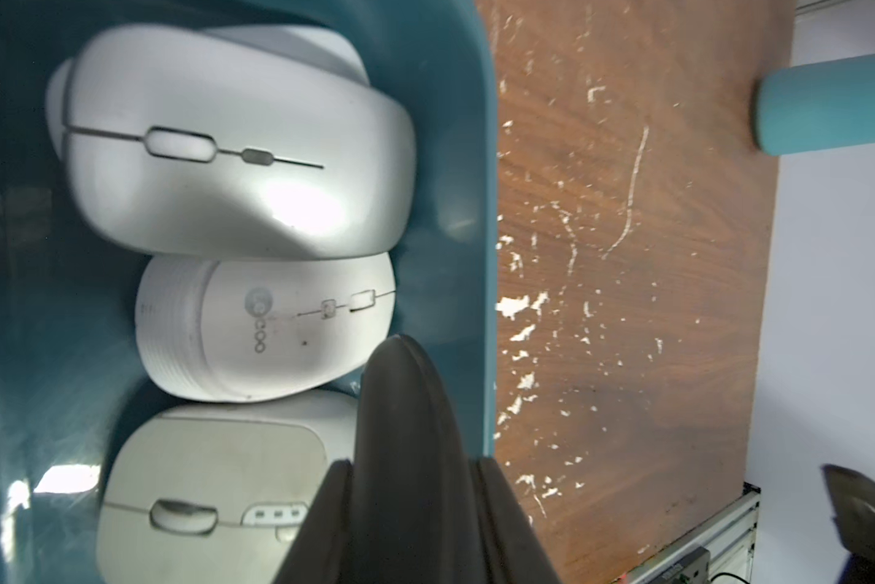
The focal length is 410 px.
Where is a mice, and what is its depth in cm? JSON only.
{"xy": [255, 323], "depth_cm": 13.2}
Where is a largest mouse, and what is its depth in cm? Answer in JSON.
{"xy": [229, 151], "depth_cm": 11.3}
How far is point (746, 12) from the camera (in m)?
0.474
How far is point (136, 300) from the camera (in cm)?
13.8
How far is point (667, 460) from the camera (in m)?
0.414
